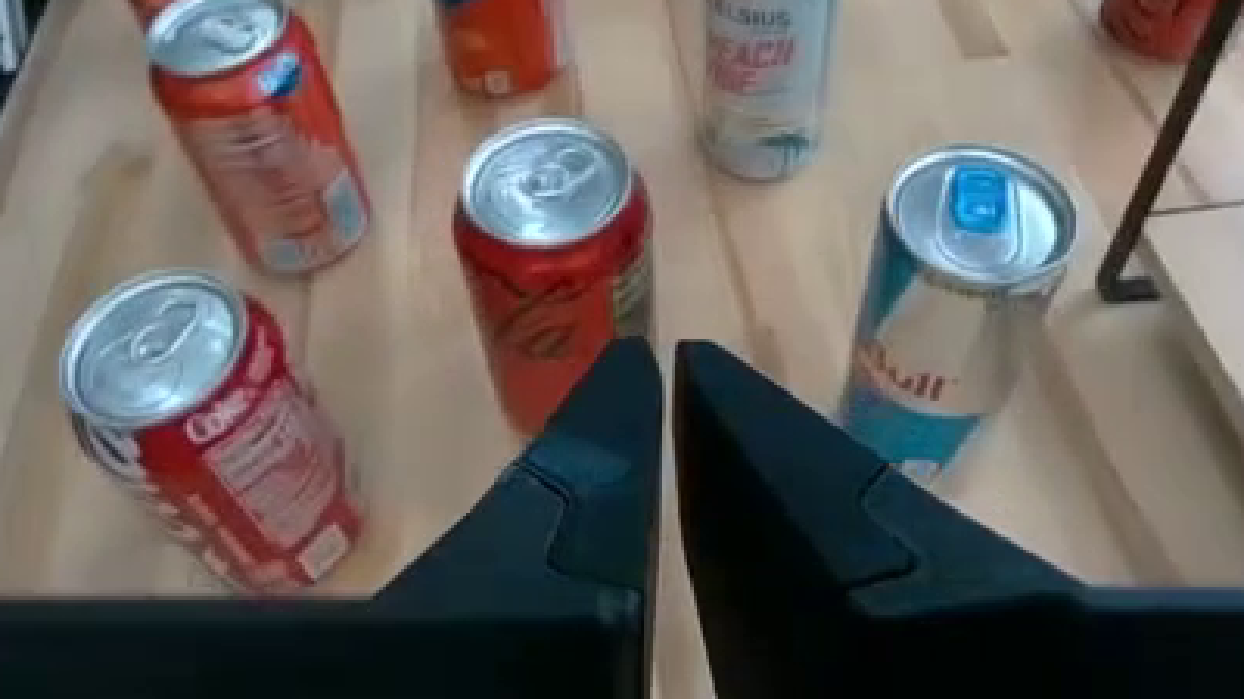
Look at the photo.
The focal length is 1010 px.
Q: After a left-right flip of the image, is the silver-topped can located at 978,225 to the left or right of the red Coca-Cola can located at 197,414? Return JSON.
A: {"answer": "left"}
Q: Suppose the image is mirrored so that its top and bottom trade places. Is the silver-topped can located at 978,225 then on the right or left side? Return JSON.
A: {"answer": "right"}
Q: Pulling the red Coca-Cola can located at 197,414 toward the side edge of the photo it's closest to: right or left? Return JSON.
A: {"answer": "left"}
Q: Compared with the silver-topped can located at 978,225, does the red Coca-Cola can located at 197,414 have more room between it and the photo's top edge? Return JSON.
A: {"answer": "yes"}
